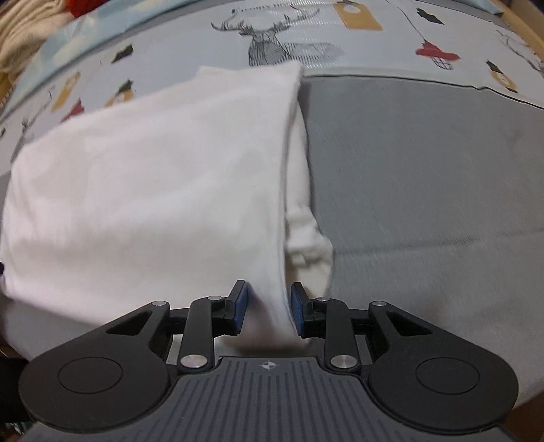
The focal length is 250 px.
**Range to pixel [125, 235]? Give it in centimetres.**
17.2

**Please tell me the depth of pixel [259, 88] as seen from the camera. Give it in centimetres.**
20.1

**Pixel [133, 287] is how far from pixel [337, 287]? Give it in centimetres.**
14.8

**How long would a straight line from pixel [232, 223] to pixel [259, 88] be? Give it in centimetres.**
12.7

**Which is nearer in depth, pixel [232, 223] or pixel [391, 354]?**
pixel [391, 354]

